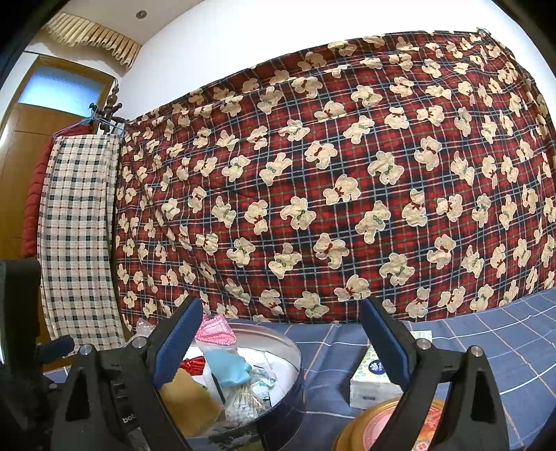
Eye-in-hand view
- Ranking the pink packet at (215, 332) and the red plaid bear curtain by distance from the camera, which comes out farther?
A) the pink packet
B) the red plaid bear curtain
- B
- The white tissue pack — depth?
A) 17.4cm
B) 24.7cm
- A
